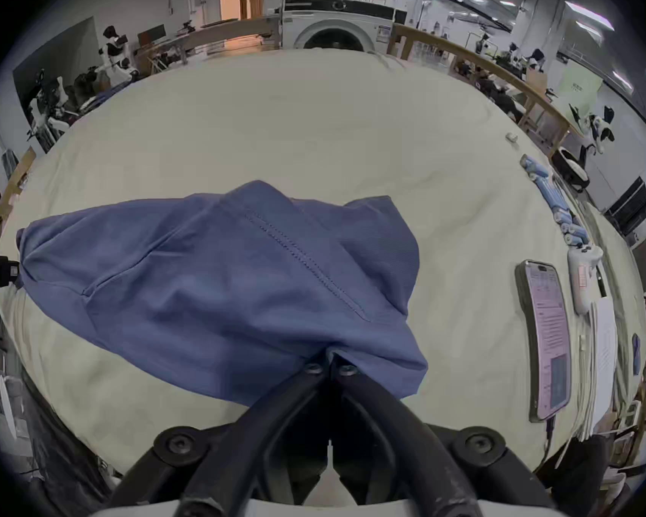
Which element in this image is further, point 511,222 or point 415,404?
point 511,222

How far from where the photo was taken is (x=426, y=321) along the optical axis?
0.136 metres

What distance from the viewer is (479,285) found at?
15.1 centimetres

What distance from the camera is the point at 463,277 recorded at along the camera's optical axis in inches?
6.04

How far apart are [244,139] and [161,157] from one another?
11.5cm

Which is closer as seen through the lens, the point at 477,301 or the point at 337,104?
the point at 477,301

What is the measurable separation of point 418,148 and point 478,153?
0.128 metres

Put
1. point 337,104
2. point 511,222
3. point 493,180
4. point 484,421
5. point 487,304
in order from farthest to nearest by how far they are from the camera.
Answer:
point 337,104 → point 493,180 → point 511,222 → point 487,304 → point 484,421

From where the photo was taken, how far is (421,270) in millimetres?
154

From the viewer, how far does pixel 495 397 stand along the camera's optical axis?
4.19 inches

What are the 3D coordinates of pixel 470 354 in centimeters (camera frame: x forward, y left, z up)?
(12.5, -10.9, -7.1)

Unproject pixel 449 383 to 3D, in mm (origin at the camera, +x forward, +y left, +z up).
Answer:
(115, -87, -86)

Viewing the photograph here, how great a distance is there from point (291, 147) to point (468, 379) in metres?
0.265

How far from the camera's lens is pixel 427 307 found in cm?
14.0

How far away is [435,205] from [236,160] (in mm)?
205

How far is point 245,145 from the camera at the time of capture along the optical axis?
210 mm

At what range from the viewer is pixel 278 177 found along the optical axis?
18.8cm

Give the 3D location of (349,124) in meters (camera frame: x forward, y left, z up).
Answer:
(0.241, -0.033, 0.173)

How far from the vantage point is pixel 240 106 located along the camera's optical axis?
260 millimetres

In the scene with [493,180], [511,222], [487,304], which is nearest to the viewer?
[487,304]

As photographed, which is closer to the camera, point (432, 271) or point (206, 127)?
point (432, 271)

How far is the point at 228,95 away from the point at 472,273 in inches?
17.26

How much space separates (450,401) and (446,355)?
0.112 feet
